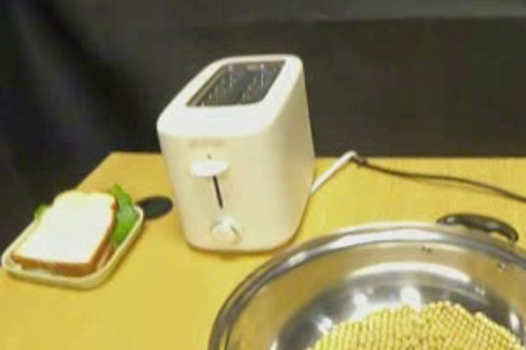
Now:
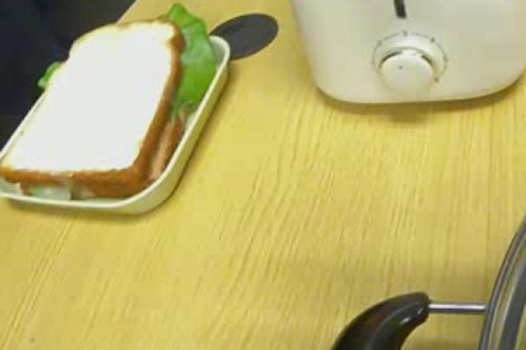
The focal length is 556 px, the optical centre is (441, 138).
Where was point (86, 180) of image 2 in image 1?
[61, 266]
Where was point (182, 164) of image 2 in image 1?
[113, 267]
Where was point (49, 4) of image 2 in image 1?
[27, 161]
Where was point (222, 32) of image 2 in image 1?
[140, 204]
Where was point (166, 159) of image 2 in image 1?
[104, 263]
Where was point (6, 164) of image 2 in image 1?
[14, 252]
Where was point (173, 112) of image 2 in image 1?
[110, 242]
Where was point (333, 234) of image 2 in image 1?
[179, 306]
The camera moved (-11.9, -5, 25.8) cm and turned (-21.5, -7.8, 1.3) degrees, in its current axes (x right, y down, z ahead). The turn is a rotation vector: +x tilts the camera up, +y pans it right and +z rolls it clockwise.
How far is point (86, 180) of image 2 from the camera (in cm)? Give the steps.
Same point in image 1: (61, 266)
Lens distortion: too large to triangulate
Estimated depth ≈ 23.2 cm
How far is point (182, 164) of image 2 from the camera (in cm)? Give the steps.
Same point in image 1: (113, 267)
Lens distortion: too large to triangulate
Estimated depth ≈ 26.1 cm
